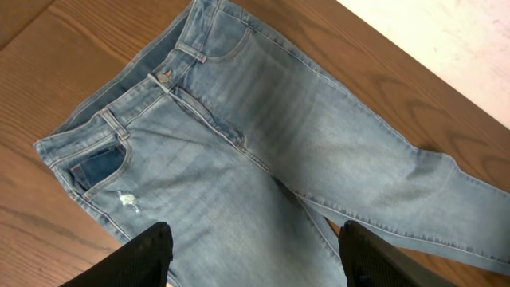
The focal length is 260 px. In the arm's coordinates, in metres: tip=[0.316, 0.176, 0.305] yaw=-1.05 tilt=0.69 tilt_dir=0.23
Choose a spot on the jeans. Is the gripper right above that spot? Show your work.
Jeans: at (225, 144)
Spot straight below the gripper: (207, 205)
Error right in the image ≈ 0.025 m
Error up in the image ≈ 0.096 m
Image right, in the arm's axes = (cos(yaw), sin(yaw)) = (cos(-1.05), sin(-1.05)) = (0.498, -0.867)
Image up, in the arm's axes = (-sin(yaw), cos(yaw)) = (0.867, 0.498)
Move = error right × image right + error up × image up = 0.025 × (0.498, -0.867) + 0.096 × (0.867, 0.498) = (0.096, 0.026) m
Target = tip + move = (0.316, 0.176) + (0.096, 0.026) = (0.412, 0.202) m
Distance to move = √(0.096² + 0.026²) = 0.099 m
Lined up (within 0.02 m)? 0.099 ≥ 0.02, so no
